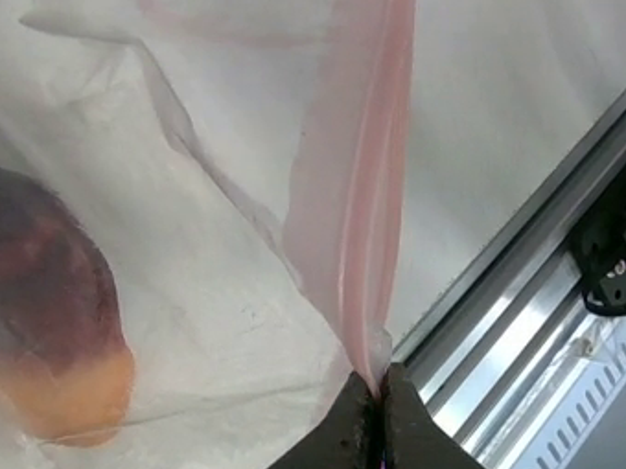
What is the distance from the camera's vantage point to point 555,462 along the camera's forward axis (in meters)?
0.437

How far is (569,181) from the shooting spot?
1.431ft

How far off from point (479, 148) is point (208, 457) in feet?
0.713

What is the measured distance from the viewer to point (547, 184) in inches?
16.82

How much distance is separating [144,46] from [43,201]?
76mm

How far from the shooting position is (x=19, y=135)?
11.40 inches

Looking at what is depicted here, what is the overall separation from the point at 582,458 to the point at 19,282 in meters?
0.356

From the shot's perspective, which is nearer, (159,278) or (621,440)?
(159,278)

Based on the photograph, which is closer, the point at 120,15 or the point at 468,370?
the point at 120,15

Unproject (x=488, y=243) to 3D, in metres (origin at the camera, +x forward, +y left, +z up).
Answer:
(0.405, -0.101, -0.005)

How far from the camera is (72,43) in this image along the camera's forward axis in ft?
0.978

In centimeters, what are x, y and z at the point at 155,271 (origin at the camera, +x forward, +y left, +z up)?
(31.6, 6.7, -1.6)

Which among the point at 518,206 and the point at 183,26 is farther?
the point at 518,206

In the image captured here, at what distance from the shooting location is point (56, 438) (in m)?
0.292

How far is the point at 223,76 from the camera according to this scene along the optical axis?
1.083ft

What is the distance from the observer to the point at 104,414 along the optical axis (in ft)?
0.997

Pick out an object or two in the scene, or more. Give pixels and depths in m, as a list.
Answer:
- single zip-top bag (216, 214): 0.328 m

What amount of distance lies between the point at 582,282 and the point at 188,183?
0.260 m
